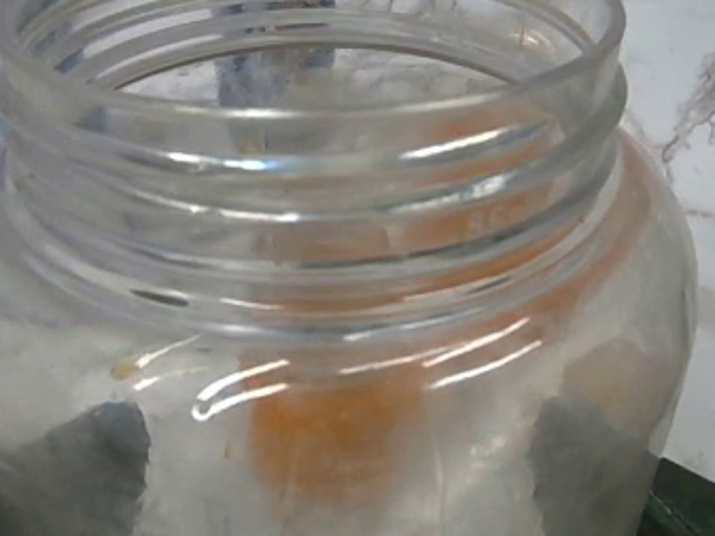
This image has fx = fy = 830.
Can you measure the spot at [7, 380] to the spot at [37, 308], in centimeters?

1.3

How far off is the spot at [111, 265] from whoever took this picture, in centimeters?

13.5

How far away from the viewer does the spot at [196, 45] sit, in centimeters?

13.1

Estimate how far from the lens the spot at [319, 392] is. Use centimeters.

13.0

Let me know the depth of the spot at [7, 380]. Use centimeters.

13.2

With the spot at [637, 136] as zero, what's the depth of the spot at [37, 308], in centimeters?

-26.1

